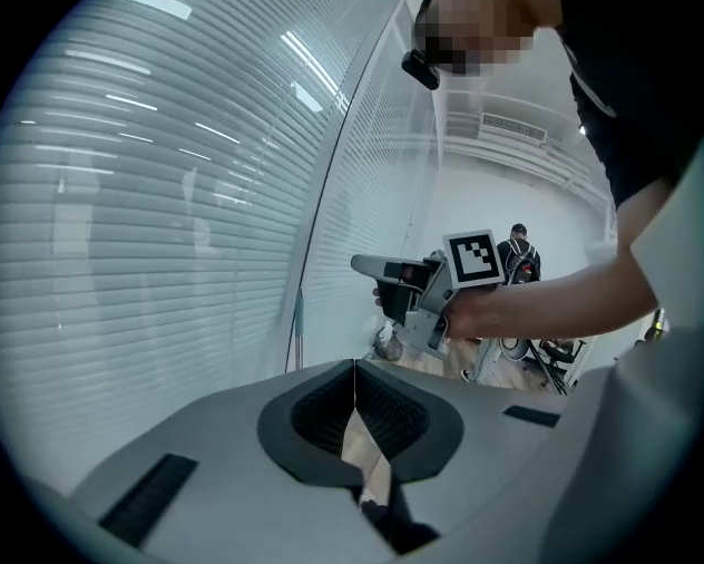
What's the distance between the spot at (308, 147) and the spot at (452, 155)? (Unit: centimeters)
270.6 centimeters
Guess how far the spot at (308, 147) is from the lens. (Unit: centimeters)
30.8 centimeters
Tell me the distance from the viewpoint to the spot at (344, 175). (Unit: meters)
0.441 meters
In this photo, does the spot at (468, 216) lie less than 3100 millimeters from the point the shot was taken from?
yes
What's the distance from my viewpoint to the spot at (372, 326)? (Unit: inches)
50.2 inches
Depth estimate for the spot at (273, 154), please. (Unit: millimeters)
253 millimeters
